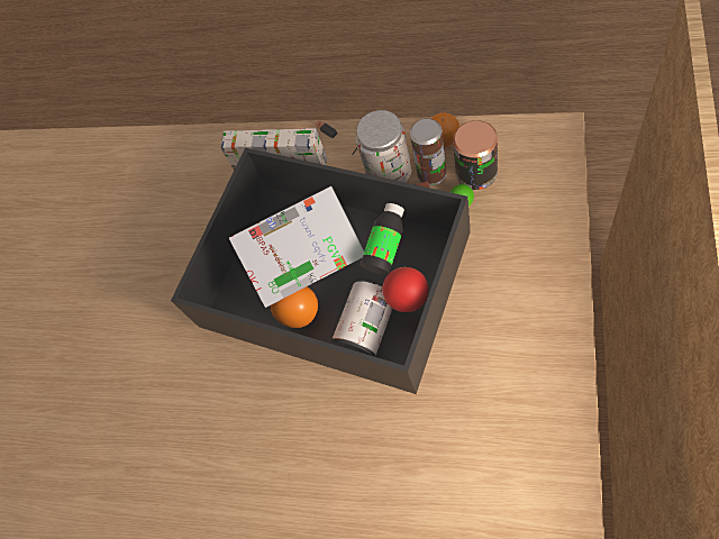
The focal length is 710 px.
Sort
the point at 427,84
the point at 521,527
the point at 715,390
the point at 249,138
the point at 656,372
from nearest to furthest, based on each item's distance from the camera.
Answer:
the point at 715,390
the point at 521,527
the point at 656,372
the point at 249,138
the point at 427,84

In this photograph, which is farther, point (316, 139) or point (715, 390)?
point (316, 139)

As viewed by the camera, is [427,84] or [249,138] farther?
[427,84]

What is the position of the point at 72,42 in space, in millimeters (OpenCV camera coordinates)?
(-1042, -826, 2569)

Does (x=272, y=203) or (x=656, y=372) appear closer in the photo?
(x=656, y=372)

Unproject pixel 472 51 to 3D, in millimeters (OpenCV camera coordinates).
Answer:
(356, -690, 2233)

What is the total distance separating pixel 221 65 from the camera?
2.39m

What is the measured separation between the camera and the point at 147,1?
259.1 cm

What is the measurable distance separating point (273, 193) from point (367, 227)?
0.20 m

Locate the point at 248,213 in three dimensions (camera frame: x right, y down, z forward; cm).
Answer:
(-20.2, -10.1, 128.9)

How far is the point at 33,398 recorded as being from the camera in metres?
1.23

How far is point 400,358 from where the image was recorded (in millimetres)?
1143

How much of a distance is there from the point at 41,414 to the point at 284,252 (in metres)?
0.52

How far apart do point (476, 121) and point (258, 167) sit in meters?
0.39

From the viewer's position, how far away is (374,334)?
110.6 cm

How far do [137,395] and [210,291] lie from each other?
214 millimetres

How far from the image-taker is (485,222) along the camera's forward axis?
48.16 inches

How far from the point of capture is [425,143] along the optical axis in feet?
3.79

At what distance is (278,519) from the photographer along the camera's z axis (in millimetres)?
1072

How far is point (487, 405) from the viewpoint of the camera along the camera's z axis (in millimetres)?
1090

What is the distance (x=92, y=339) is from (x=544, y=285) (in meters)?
0.79

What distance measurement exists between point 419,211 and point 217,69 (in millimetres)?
1444

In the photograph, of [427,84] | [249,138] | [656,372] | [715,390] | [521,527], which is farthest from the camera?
[427,84]
